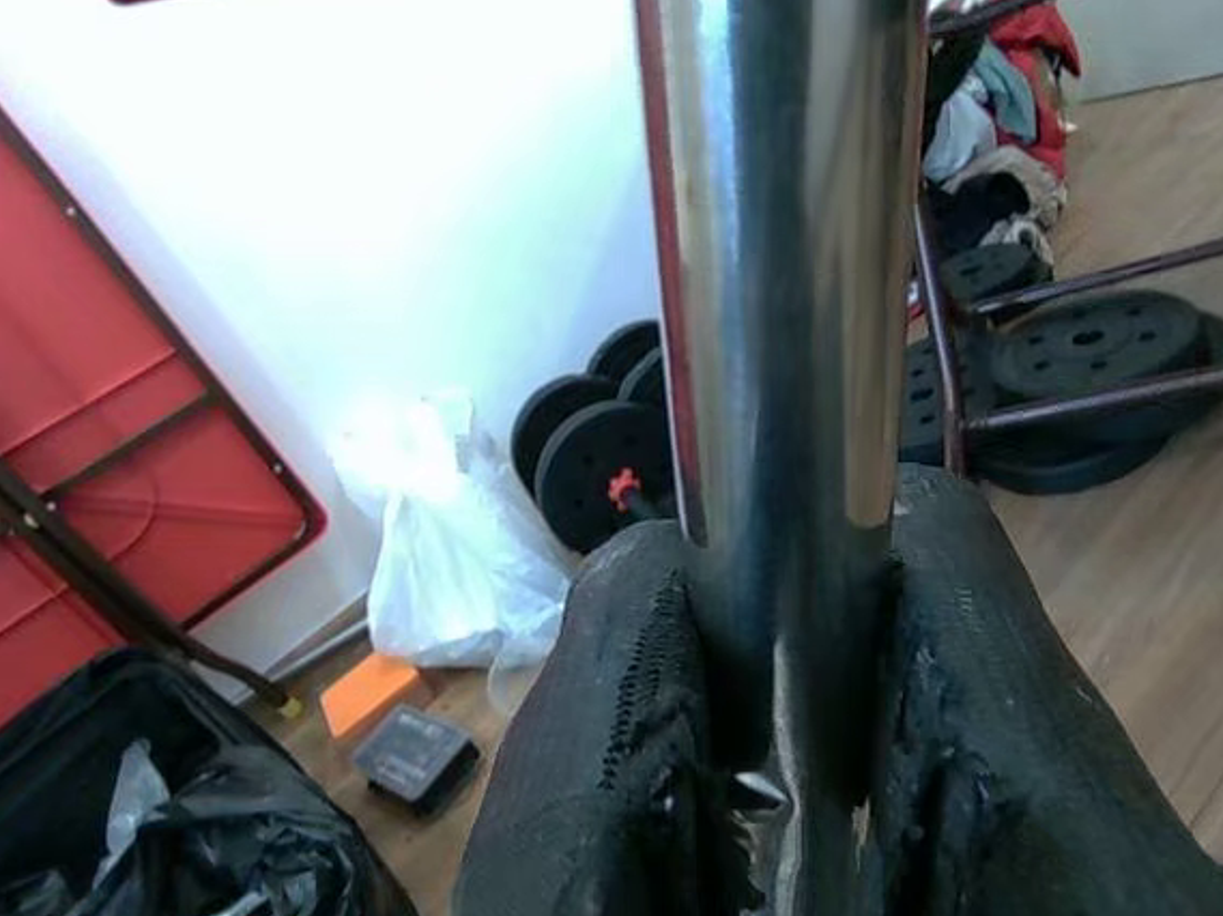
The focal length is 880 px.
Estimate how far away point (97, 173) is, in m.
1.029
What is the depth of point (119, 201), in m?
1.044
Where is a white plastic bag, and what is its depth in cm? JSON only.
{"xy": [471, 575], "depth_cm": 104.0}
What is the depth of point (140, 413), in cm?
101.9
